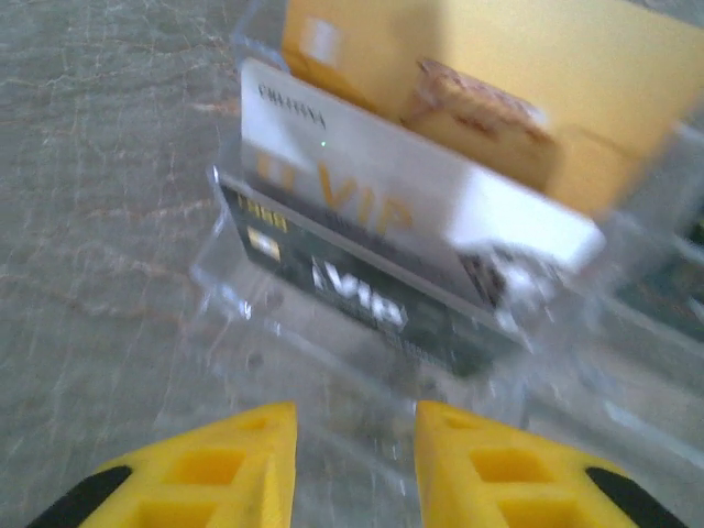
(1) Report the depth value at the spot at (583, 84).
A: 8.1 centimetres B: 3.9 centimetres C: 16.5 centimetres D: 33.6 centimetres
Solution: A
(2) Estimate the distance that separates the spot at (410, 454) and the spot at (259, 57).
A: 14.2 centimetres B: 24.5 centimetres C: 42.2 centimetres D: 72.9 centimetres
Solution: A
(3) How far is the spot at (410, 454) from where the picture was taken?
A: 24.2 centimetres B: 16.1 centimetres
Solution: B
(4) In this picture, how far from the camera is the spot at (259, 57)?
A: 9.8 centimetres B: 5.8 centimetres
Solution: A
